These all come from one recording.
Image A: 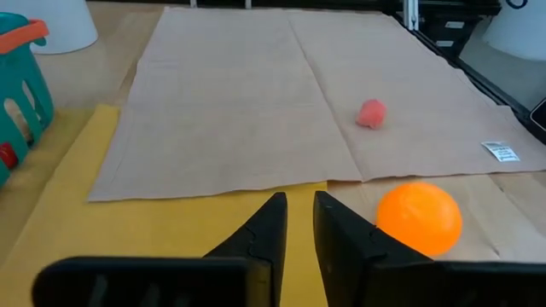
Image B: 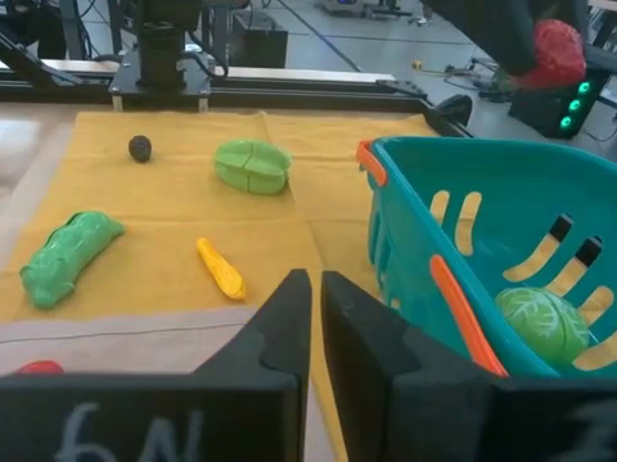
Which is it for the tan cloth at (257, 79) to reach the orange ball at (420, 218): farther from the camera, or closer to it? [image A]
closer

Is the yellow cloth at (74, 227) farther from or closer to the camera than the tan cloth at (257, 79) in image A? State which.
closer

